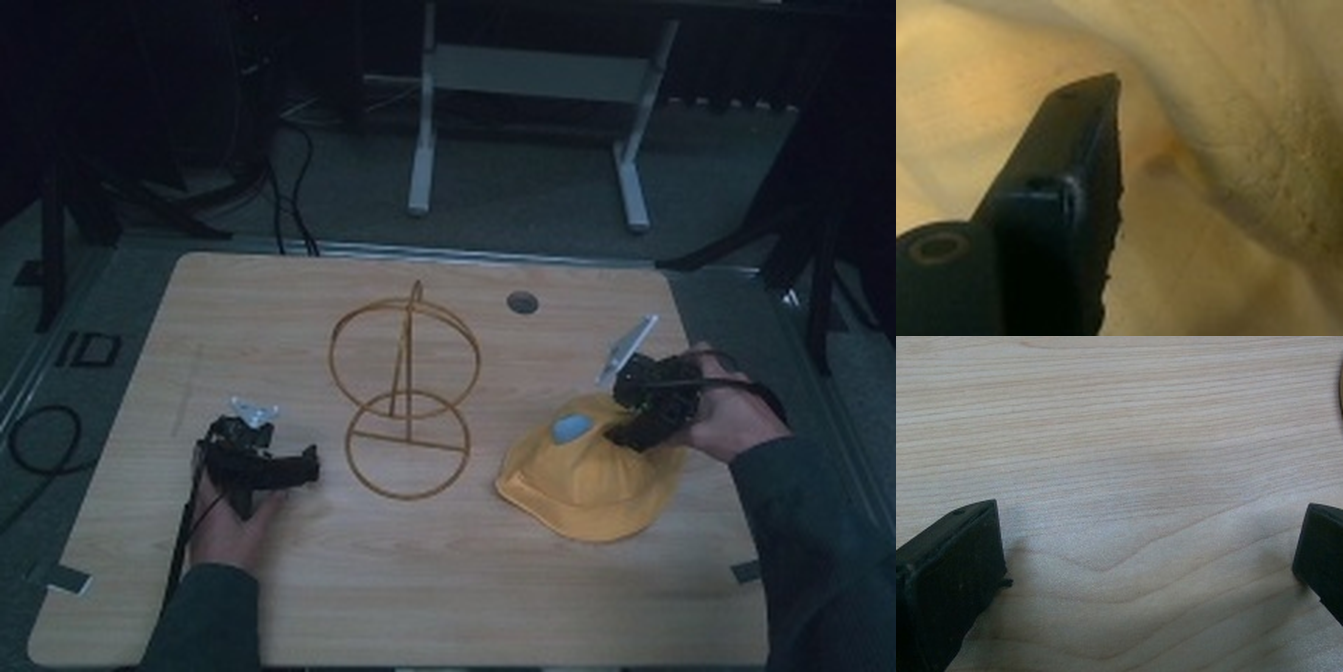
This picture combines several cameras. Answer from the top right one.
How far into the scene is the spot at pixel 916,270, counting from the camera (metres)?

roughly 0.068 m

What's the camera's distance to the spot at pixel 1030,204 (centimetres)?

roughly 7.4 cm

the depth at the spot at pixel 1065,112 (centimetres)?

roughly 9.2 cm

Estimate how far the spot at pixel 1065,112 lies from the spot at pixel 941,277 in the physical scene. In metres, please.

roughly 0.032 m

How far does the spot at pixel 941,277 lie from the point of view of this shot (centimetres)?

roughly 6.7 cm

